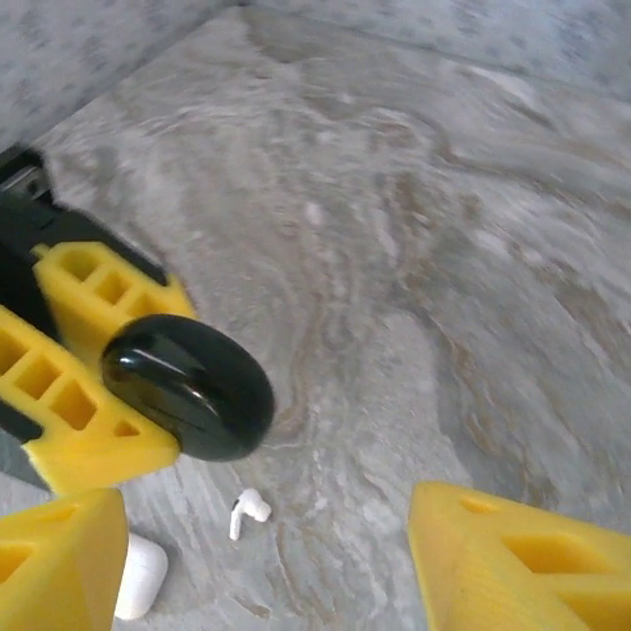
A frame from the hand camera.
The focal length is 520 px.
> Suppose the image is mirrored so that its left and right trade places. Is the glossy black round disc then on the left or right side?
right
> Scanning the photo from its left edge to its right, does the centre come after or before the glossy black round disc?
after
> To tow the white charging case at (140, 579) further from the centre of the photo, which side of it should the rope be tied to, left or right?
left
